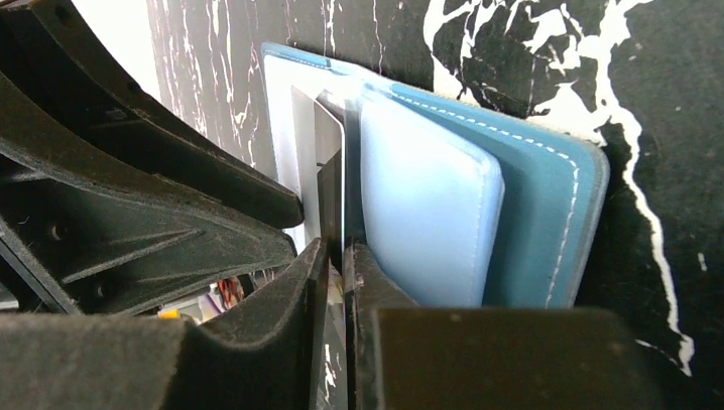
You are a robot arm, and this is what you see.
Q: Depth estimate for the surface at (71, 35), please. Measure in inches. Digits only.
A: 5.9
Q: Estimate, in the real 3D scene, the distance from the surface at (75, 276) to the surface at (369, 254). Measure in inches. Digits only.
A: 4.0
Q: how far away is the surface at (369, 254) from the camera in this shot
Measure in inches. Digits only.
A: 4.8
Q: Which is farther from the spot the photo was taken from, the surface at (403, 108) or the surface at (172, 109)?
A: surface at (172, 109)
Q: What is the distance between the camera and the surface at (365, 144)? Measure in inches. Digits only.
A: 5.1
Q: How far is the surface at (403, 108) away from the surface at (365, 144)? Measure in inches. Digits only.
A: 0.8
